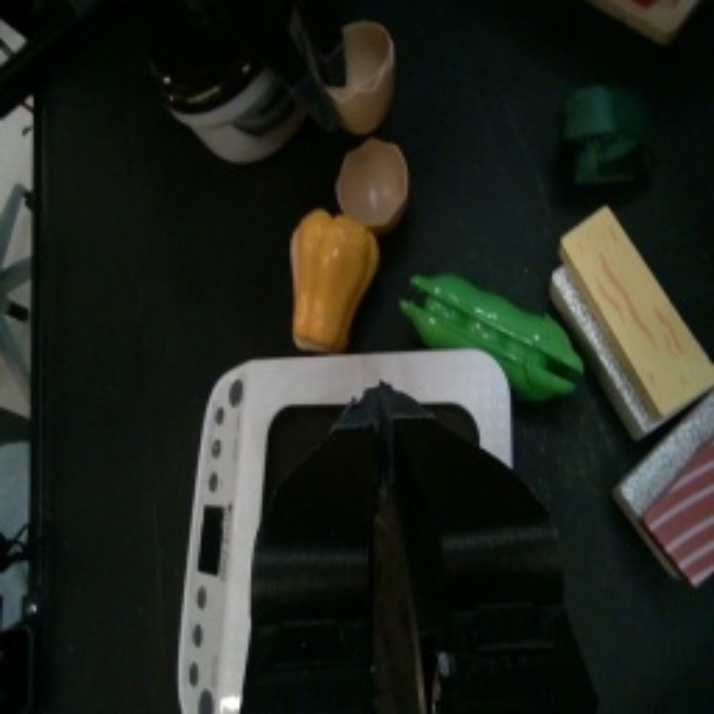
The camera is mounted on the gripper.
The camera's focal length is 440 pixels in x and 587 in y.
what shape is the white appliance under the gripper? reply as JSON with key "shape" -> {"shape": "rounded rectangle"}
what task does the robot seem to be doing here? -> It looks like a toy-kitchen manipulation task, with the gripper held over a white appliance among play food, though the exact step isn't clear.
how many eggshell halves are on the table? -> There are two eggshell halves.
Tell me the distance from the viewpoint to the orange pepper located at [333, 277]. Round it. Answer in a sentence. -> The z-distance from the camera to the orange pepper located at [333, 277] is 25 centimeters.
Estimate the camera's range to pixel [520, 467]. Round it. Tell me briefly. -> The range from the camera to pixel [520, 467] is 23 centimeters.
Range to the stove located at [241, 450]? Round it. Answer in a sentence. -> From the lens, the stove located at [241, 450] is about 26 centimeters away.
